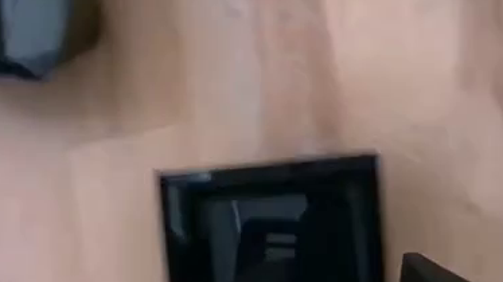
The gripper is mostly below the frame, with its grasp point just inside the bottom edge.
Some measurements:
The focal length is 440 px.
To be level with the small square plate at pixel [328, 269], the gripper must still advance 13mm.
